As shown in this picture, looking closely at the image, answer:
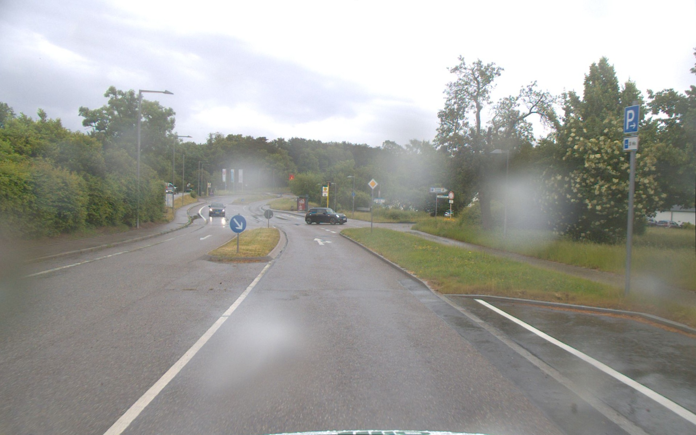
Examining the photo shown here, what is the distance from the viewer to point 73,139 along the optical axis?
3129cm

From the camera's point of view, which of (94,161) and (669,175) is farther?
(94,161)

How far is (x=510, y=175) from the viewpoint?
1167 inches

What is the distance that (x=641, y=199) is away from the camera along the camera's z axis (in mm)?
21152

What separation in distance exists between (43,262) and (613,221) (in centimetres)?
1963

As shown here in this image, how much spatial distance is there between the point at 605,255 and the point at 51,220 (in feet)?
65.7

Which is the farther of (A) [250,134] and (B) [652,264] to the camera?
(A) [250,134]

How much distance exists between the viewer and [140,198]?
1402 inches

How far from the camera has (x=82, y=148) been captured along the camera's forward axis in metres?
29.2

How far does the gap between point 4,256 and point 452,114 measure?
23.1m

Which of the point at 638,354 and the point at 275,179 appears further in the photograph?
the point at 275,179

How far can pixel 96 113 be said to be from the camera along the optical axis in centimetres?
5927

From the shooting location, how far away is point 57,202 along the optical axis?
24.1 m

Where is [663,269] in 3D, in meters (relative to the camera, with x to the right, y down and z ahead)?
(7.68, 1.32, 14.50)

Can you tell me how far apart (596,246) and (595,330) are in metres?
12.1

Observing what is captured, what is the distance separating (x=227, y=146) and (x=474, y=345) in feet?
46.6

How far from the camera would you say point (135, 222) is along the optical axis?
3502cm

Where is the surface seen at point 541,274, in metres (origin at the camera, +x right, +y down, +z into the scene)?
(4.01, 1.22, 12.49)

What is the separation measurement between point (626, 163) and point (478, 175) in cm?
949

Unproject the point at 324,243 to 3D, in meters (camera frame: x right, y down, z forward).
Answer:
(-1.41, 1.38, 28.75)

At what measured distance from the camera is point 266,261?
19.3 metres

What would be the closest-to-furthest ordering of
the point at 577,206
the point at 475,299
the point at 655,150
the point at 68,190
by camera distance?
the point at 475,299 → the point at 655,150 → the point at 577,206 → the point at 68,190

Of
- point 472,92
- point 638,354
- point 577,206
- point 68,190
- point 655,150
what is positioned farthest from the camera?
point 472,92
